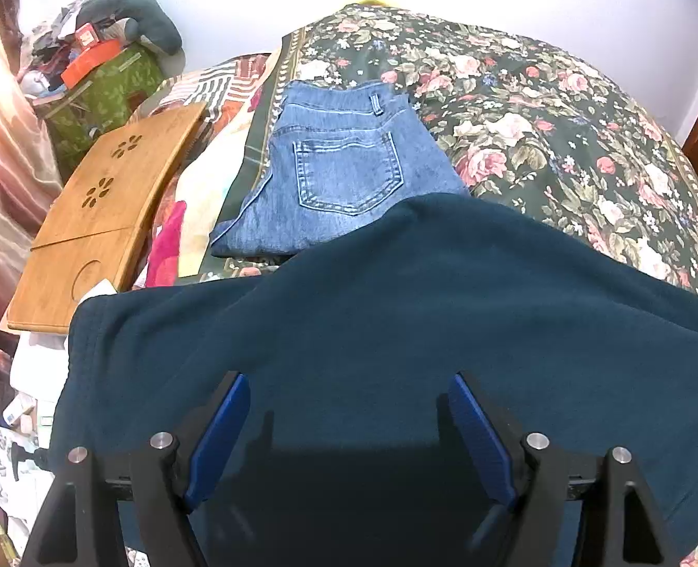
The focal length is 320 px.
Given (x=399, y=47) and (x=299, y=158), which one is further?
(x=399, y=47)

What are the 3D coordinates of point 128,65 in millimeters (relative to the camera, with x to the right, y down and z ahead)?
(-919, -923, 853)

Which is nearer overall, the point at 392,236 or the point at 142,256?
the point at 392,236

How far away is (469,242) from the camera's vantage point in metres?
0.186

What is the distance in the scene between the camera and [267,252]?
11.37 inches

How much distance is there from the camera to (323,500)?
0.394ft

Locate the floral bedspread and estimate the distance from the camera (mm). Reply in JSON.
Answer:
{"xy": [555, 130], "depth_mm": 280}

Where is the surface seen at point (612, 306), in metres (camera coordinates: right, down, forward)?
(0.159, 0.012, 0.144)

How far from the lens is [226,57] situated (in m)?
1.139

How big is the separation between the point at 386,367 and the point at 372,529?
79mm

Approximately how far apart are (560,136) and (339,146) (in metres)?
0.261

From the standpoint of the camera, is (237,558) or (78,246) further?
(78,246)

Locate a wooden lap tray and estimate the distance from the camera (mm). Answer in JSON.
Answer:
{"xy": [104, 217], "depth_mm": 392}

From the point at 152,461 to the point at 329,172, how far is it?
0.317m

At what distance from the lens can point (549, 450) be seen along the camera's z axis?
0.063 meters

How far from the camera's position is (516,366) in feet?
0.441

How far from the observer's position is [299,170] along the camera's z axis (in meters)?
0.335

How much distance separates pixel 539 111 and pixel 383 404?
0.376 m

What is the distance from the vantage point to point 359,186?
1.014ft
